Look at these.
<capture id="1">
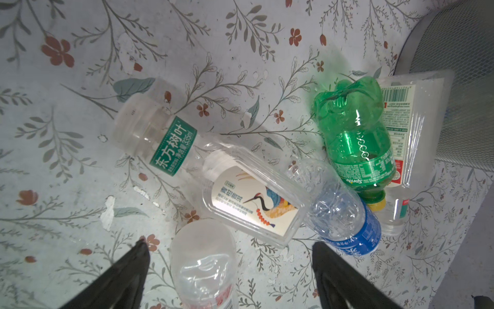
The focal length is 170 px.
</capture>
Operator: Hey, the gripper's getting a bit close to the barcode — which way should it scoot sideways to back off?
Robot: left
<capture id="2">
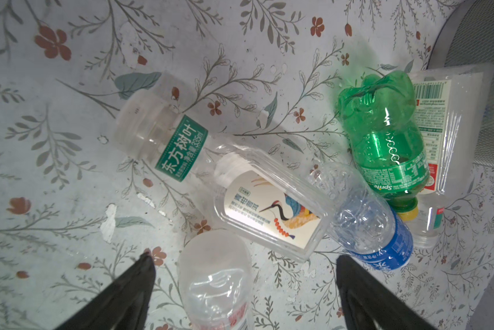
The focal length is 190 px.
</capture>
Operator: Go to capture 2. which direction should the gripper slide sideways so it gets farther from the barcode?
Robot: left
